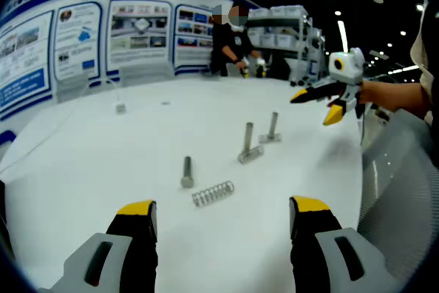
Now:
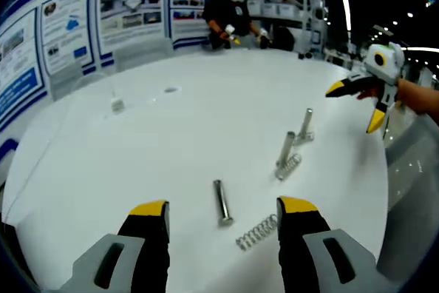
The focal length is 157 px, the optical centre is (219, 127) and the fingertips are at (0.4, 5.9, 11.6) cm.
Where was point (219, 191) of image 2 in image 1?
[187, 163]
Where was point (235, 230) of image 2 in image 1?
[194, 189]
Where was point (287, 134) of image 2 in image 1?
[246, 124]
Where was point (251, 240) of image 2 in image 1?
[206, 198]
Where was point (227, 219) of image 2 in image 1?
[187, 178]
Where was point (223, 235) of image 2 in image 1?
[183, 193]
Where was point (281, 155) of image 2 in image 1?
[244, 143]
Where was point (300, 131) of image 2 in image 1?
[268, 132]
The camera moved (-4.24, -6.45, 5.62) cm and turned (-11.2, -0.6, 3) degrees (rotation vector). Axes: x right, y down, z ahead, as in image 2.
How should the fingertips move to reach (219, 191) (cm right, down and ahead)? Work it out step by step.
Match in image 1: (187, 163)
Lens distortion: small
With the camera's turn undone = (187, 163) rotated by (11.2, 0.6, -3) degrees = (191, 133)
Parallax in y = 133 − 191 = -58 px
Pixels from centre = 133 − 127 = 6 px
Depth = (focal length × move down − pixels from centre × move ahead) / parallax = (157 × (-6.45) − 6 × 5.62) / (-58) = (-1012.65 − 33.72) / (-58) = -1046.37 / (-58) = 18.0 cm
Right of the camera ≈ 0.0 cm
Down from the camera ≈ 7.7 cm
Offset = (right, down, depth) − fingertips = (0.0, 7.7, 18.0) − (0.4, 5.9, 11.6) = (-0.4, 1.8, 6.4) cm
Is that point where the fingertips would close? no
